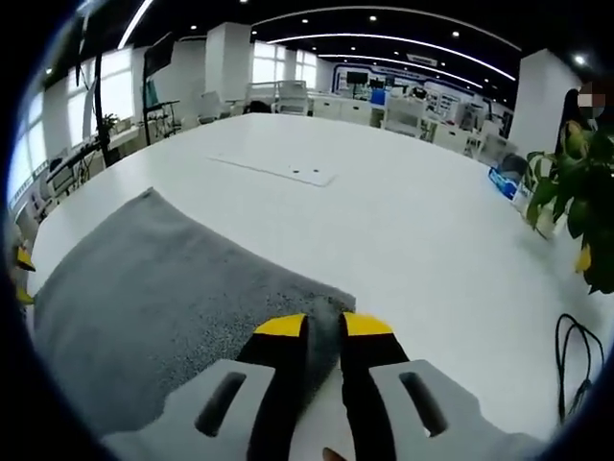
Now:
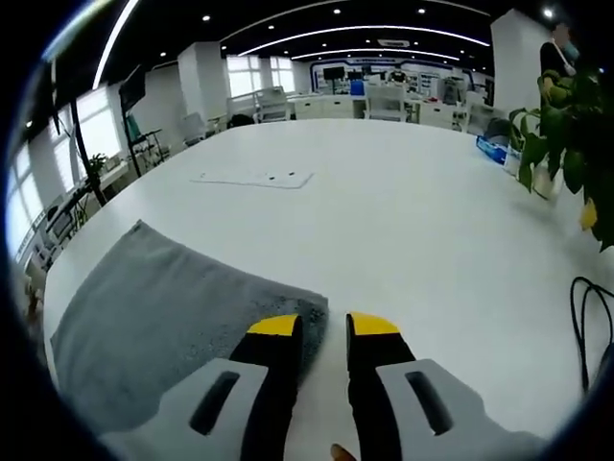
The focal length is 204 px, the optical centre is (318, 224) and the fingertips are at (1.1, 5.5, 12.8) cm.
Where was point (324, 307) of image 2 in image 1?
[352, 305]
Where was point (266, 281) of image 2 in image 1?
[291, 274]
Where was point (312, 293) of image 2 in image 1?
[341, 292]
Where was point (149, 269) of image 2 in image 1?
[156, 242]
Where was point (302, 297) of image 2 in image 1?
[333, 295]
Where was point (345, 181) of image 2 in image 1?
[368, 188]
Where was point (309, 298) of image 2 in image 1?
[340, 297]
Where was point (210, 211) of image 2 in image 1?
[230, 193]
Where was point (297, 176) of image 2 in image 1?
[322, 174]
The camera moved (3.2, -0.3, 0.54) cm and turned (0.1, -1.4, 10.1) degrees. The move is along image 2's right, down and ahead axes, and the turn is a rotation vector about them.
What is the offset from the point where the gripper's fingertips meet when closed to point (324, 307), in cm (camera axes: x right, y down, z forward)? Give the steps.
Match in image 1: (352, 305)
Lens distortion: small
Corrected for the turn = (352, 305) rotated by (-0.1, 1.4, -10.1) degrees = (371, 298)
Parallax in x = 371 - 324 = 47 px
Pixels from centre = 371 - 318 = 53 px
Depth = (focal length × move right - pixels from centre × move ahead) / parallax = (204 × 3.2 - 53 × 0.54) / 47 = (652.8 - 28.62) / 47 = 624.18 / 47 = 13.3 cm
Right of the camera ≈ 0.4 cm
Down from the camera ≈ 5.8 cm
From the fingertips = (right, down, depth) - fingertips = (0.4, 5.8, 13.3) - (1.1, 5.5, 12.8) = (-0.7, 0.3, 0.5) cm
Would closing now pinch that exact spot? maybe
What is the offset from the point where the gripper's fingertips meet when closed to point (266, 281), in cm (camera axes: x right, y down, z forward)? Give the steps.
Match in image 1: (291, 274)
Lens distortion: small
Corrected for the turn = (291, 274) rotated by (-0.1, 1.4, -10.1) degrees = (305, 278)
Parallax in x = 305 - 266 = 39 px
Pixels from centre = 305 - 318 = -13 px
Depth = (focal length × move right - pixels from centre × move ahead) / parallax = (204 × 3.2 - (-13) × 0.54) / 39 = (652.8 - (-7.02)) / 39 = 659.82 / 39 = 16.9 cm
Right of the camera ≈ -4.6 cm
Down from the camera ≈ 5.1 cm
From the fingertips = (right, down, depth) - fingertips = (-4.6, 5.1, 16.9) - (1.1, 5.5, 12.8) = (-5.7, -0.4, 4.1) cm
Would closing now pinch that exact spot? no
